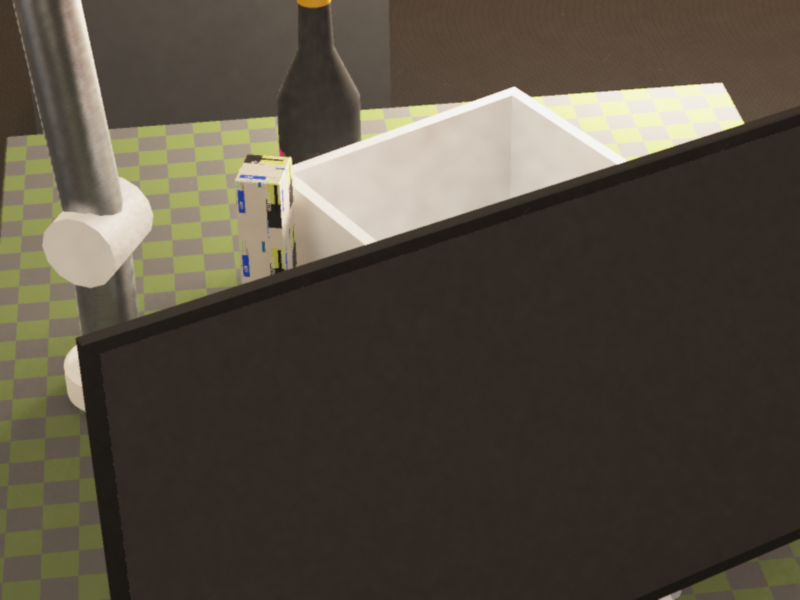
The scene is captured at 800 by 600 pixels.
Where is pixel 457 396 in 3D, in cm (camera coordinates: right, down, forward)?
(3.4, 5.6, 114.7)

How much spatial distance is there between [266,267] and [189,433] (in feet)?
2.027

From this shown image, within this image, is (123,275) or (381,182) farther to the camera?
(381,182)

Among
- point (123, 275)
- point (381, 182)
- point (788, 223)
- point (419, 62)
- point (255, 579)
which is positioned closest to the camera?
point (255, 579)

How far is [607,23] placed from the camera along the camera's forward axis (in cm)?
361.2

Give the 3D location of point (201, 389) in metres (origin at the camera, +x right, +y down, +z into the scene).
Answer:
(-0.106, 0.048, 1.045)

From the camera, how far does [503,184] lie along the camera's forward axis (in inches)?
73.29

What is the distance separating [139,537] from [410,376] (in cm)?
17.7

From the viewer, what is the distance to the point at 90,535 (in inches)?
62.07

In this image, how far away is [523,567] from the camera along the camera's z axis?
125.7 cm

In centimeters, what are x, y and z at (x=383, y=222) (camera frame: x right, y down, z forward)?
(-1.5, -7.1, 179.4)

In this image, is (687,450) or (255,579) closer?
(255,579)

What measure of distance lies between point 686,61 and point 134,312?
2003 mm

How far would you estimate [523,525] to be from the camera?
123.6 cm

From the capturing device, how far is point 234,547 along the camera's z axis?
3.666 feet

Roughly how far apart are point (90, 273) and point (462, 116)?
0.383 m

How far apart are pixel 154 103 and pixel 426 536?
67.26 inches

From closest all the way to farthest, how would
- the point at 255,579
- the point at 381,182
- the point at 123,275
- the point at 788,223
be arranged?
the point at 255,579, the point at 788,223, the point at 123,275, the point at 381,182

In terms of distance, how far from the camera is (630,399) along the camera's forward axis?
1.227 metres

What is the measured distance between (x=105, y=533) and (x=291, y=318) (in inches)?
6.12

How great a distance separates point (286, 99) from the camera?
1758 millimetres

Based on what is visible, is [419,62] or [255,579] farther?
[419,62]

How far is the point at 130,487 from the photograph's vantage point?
105.5cm
